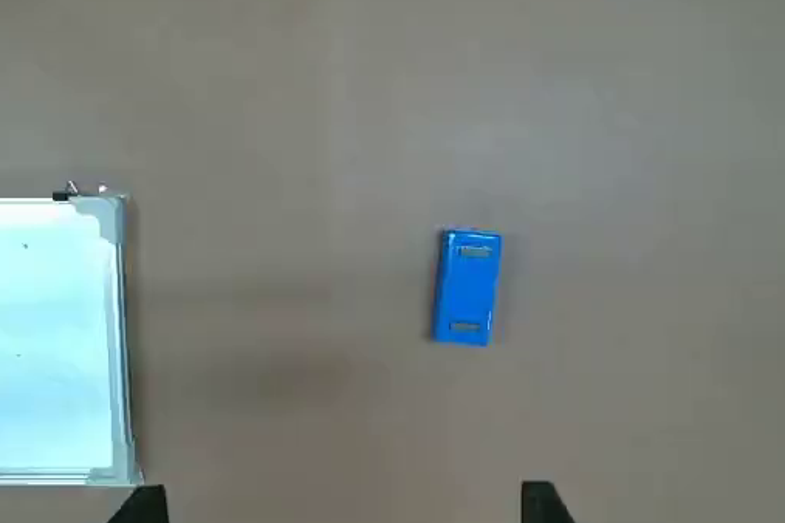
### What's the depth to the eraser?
0.57m

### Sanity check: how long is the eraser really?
0.11m

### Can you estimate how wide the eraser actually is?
0.06m

